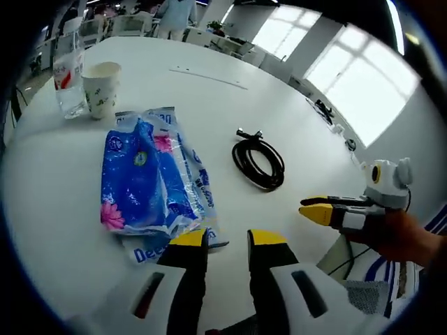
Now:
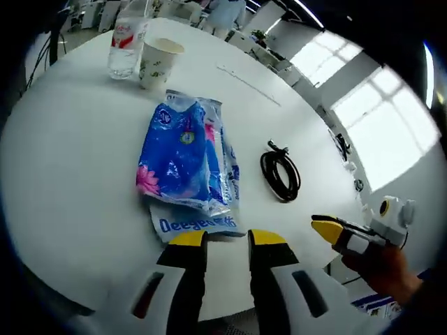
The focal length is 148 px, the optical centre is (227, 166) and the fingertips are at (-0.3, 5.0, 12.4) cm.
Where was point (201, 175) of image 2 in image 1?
[157, 197]
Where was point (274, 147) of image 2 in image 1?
[245, 135]
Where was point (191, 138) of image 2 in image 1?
[143, 158]
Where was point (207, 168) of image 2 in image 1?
[162, 187]
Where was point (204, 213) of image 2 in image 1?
[168, 237]
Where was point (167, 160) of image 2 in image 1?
[125, 189]
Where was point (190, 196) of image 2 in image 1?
[150, 222]
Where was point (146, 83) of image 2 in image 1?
[96, 113]
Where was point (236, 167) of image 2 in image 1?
[203, 172]
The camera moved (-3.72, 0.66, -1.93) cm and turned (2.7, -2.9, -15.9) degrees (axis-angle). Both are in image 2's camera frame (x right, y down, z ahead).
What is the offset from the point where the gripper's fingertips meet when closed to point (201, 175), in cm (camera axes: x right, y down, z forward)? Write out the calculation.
Same point in image 1: (157, 197)
Lens distortion: too large to triangulate
Depth by eye ≈ 14.2 cm
Right of the camera = (x − centre x) × depth ÷ focal length = (201 − 227) × 14.2 ÷ 148 = -2.5 cm
Down from the camera = (y − centre y) × depth ÷ focal length = (175 − 166) × 14.2 ÷ 148 = 0.9 cm
Offset = (right, down, depth) − fingertips = (-2.5, 0.9, 14.2) − (-0.3, 5.0, 12.4) = (-2.2, -4.1, 1.8) cm
Between the fingers? no
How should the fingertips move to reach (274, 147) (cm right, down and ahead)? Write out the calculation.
Same point in image 1: (245, 135)
Lens distortion: too large to triangulate
Depth by eye ≈ 29.5 cm
Right of the camera ≈ 9.8 cm
Down from the camera ≈ -3.8 cm
Offset = (right, down, depth) − fingertips = (9.8, -3.8, 29.5) − (-0.3, 5.0, 12.4) = (10.1, -8.8, 17.1) cm
Between the fingers? no
